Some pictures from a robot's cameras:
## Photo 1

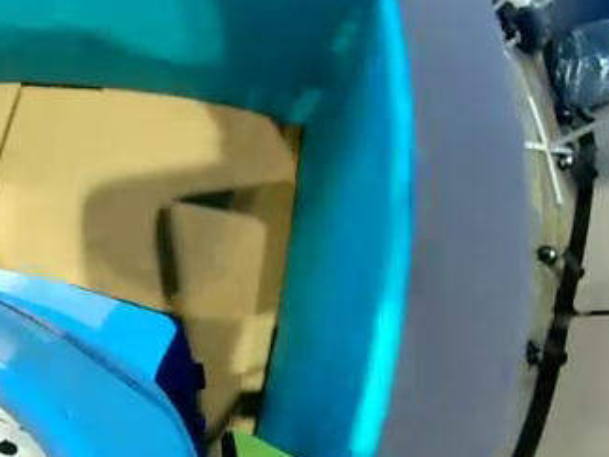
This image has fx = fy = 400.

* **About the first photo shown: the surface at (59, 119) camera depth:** 9.3in
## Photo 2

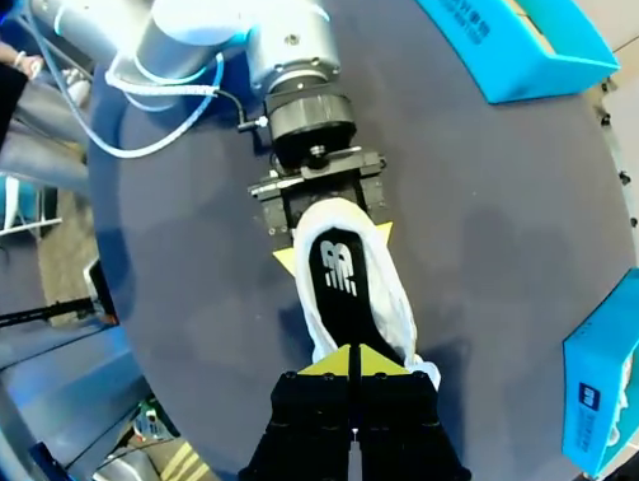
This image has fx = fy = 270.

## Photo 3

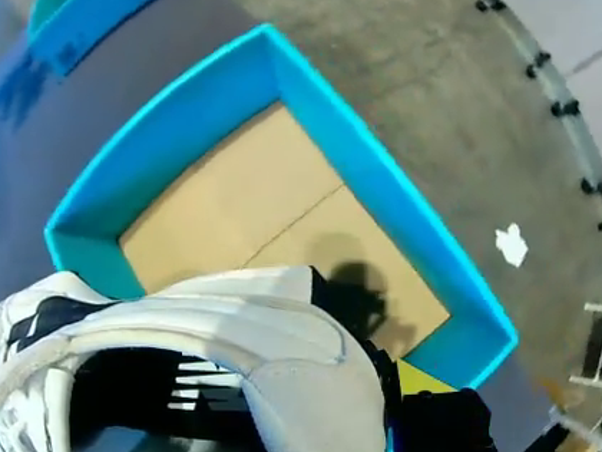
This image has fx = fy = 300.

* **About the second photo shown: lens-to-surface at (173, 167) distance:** 12.5in
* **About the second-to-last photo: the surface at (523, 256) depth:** 11.5in
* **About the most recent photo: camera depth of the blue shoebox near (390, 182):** 9.2in
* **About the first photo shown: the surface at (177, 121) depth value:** 10.2in
